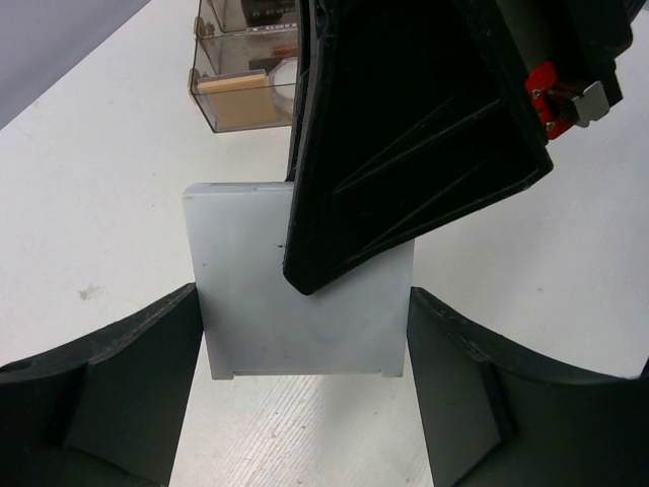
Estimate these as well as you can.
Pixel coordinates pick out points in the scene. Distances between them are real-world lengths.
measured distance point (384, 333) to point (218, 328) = 6.0 centimetres.
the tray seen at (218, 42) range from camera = 47.6 centimetres.
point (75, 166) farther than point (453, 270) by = 8.7 centimetres.
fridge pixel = Not in the image.
